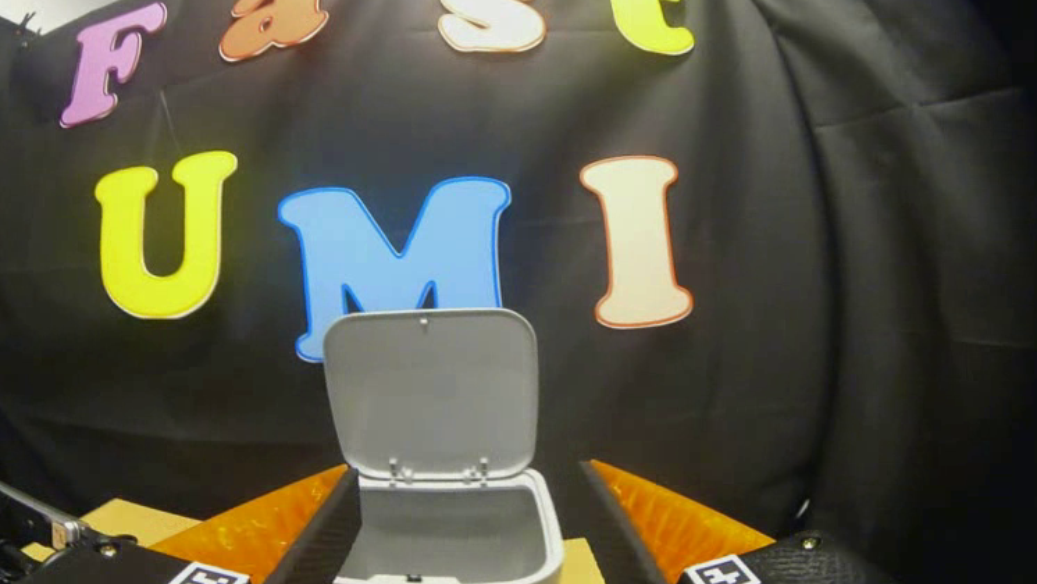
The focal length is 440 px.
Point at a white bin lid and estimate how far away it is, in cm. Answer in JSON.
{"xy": [431, 369], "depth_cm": 38.1}
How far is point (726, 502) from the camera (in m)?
0.650
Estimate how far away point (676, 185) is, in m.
0.662
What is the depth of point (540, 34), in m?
0.637
